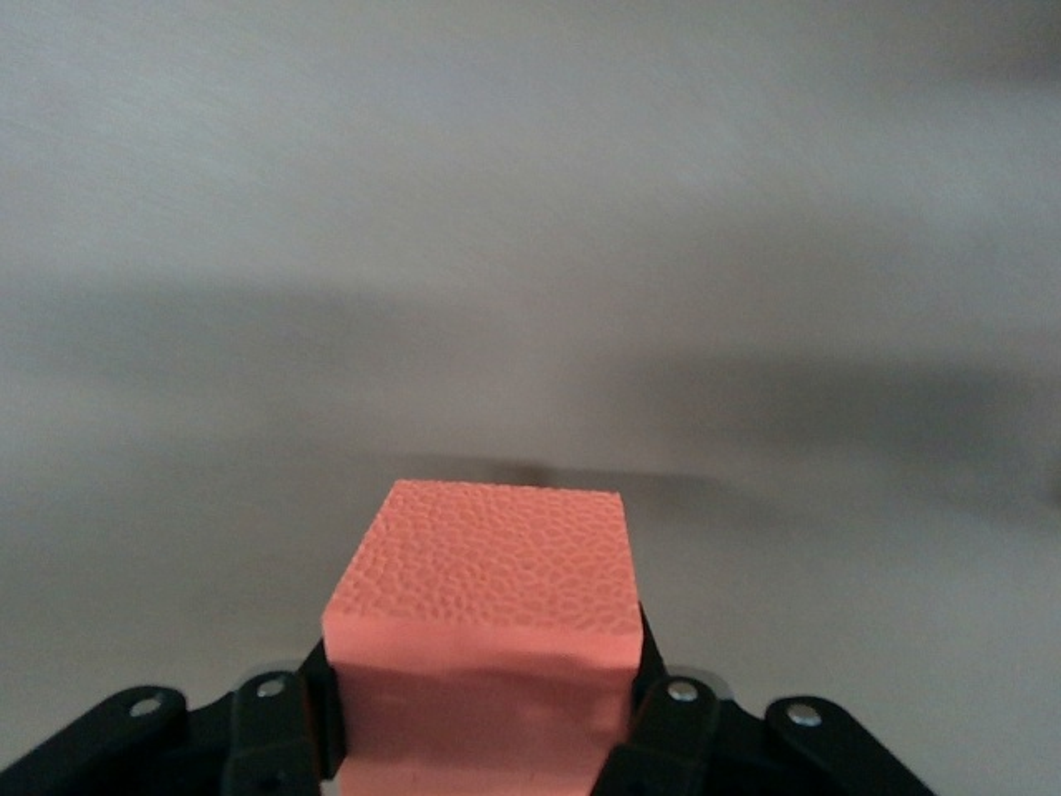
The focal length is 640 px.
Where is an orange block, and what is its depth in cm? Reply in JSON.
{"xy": [484, 617], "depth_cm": 11.7}
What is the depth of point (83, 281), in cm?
19.7
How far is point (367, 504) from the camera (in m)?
0.218
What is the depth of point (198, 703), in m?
0.236
